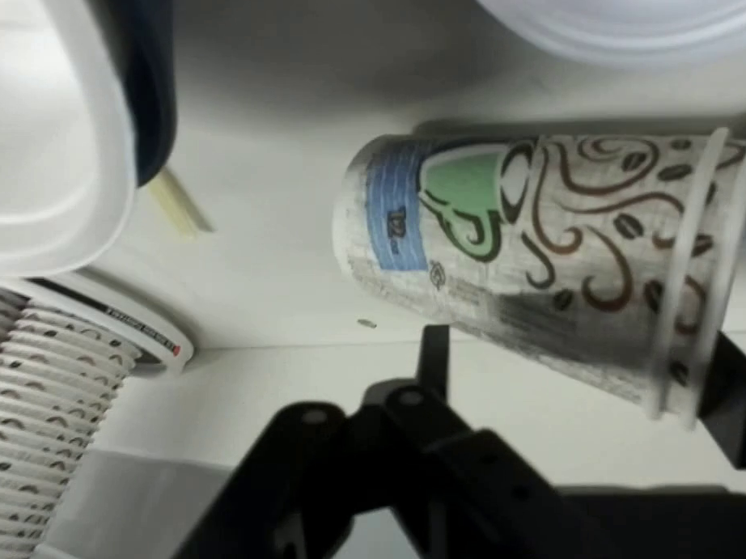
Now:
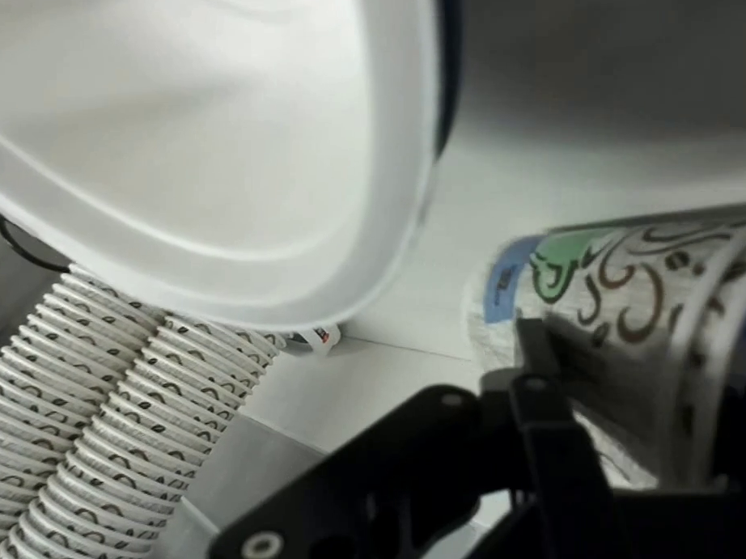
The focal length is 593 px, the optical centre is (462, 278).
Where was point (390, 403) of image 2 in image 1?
[252, 399]
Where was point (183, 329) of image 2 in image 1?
[16, 363]
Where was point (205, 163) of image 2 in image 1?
out of view
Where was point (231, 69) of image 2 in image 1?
[8, 76]
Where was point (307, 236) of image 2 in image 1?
[86, 191]
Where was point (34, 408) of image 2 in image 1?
out of view
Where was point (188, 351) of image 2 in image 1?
[25, 384]
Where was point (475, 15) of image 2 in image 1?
[226, 19]
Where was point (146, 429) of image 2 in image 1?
out of view
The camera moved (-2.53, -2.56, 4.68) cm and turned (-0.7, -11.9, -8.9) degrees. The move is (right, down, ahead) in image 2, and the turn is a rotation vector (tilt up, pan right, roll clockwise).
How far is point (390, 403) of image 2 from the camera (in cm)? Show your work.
Same point in image 1: (252, 399)
Lens distortion: small
Without the rotation = (252, 399) rotated by (0.7, 11.9, 8.9) degrees = (368, 363)
Disparity in y = 363 - 403 = -40 px
Pixels from centre = 363 - 278 = 85 px
Depth = (focal length * move down - pixels from centre * move ahead) / disparity = (593 * (-2.56) - 85 * 4.68) / (-40) = (-1518.08 - 397.8) / (-40) = -1915.88 / (-40) = 47.9 cm
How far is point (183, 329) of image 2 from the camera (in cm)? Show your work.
Same point in image 1: (16, 363)
Lens distortion: small
Without the rotation = (16, 363) rotated by (0.7, 11.9, 8.9) degrees = (179, 293)
Disparity in y = 293 - 329 = -36 px
Pixels from centre = 293 - 278 = 15 px
Depth = (focal length * move down - pixels from centre * move ahead) / disparity = (593 * (-2.56) - 15 * 4.68) / (-36) = (-1518.08 - 70.2) / (-36) = -1588.28 / (-36) = 44.1 cm
